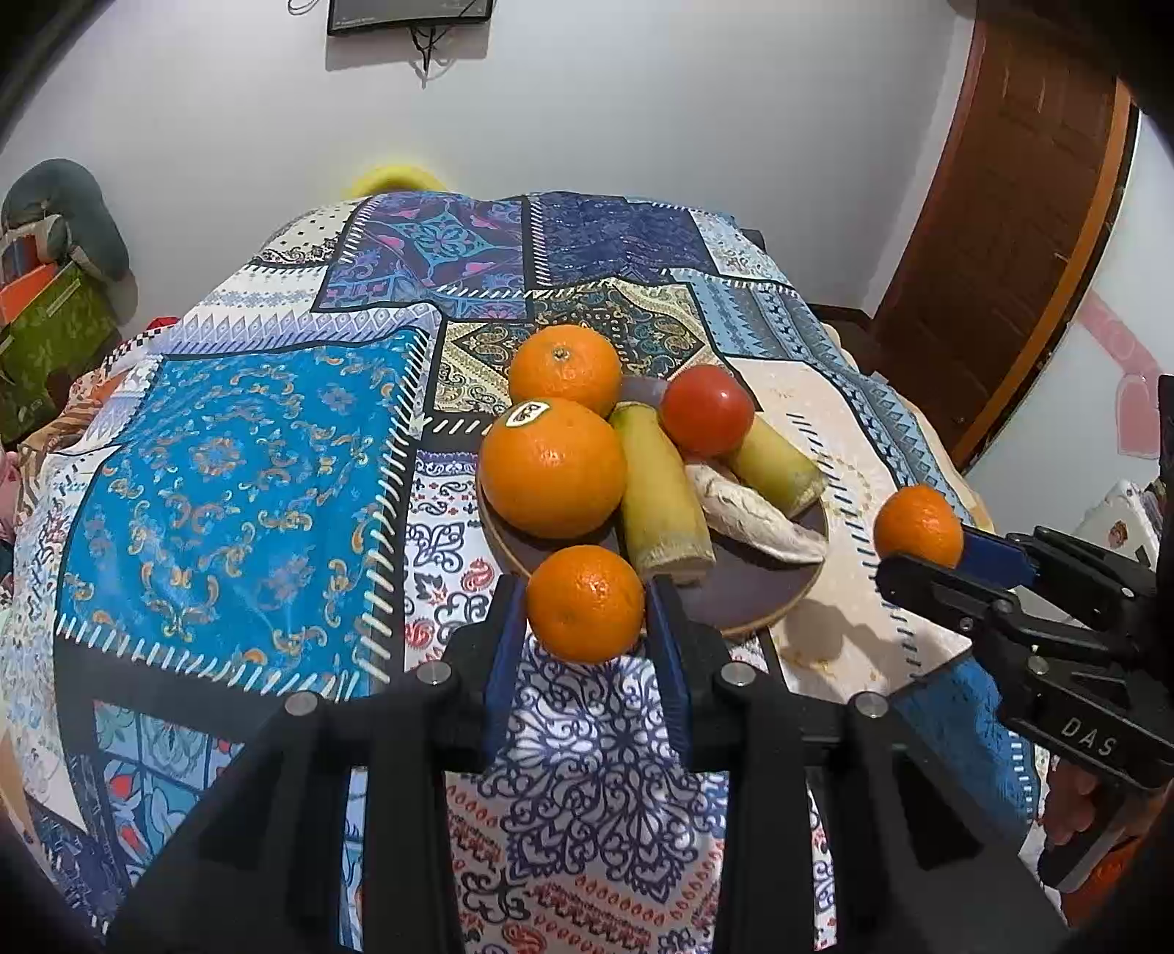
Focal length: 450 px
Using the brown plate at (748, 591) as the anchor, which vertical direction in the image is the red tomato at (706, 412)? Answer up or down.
up
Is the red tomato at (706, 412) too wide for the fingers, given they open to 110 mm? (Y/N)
N
